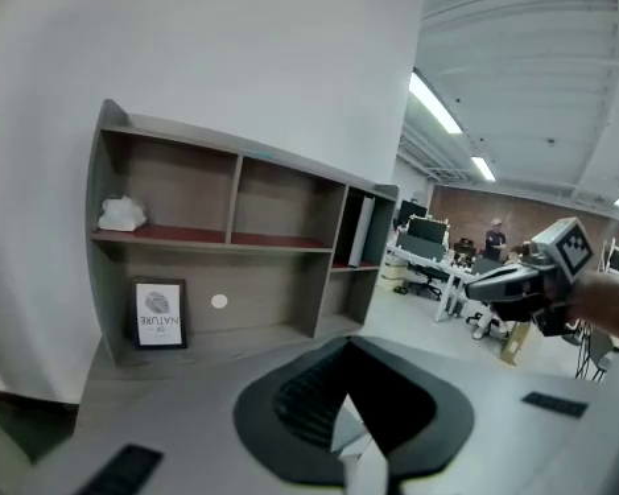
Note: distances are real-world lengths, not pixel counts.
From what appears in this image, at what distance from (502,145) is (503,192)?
1.880 m

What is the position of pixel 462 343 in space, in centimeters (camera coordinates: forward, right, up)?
(176.2, 173.4, -116.5)

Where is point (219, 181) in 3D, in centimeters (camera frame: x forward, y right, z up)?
(52.7, -25.3, 18.0)

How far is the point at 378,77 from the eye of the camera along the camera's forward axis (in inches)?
24.60

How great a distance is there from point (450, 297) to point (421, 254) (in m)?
0.915

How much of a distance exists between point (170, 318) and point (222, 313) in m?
0.166

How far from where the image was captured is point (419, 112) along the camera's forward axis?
228.3 centimetres

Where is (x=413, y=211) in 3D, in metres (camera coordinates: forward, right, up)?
(4.316, 2.507, 0.871)

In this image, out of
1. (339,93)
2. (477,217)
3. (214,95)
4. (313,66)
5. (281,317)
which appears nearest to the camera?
(214,95)

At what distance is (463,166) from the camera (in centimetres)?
344.2

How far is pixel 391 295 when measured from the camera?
2.963m

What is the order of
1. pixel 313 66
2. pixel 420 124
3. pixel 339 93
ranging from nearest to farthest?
pixel 313 66 → pixel 339 93 → pixel 420 124

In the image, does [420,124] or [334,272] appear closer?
[334,272]

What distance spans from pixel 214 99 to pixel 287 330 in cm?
77.1

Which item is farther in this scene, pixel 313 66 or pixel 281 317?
pixel 281 317

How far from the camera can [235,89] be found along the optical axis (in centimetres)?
45.3

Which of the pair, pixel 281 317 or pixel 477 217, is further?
pixel 477 217

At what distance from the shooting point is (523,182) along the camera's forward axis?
2715 mm

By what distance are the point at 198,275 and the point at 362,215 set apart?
545 millimetres

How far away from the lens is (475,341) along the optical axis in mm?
1787

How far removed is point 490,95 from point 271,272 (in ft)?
9.409

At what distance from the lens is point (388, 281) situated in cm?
311.1

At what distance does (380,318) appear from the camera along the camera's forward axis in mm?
2215
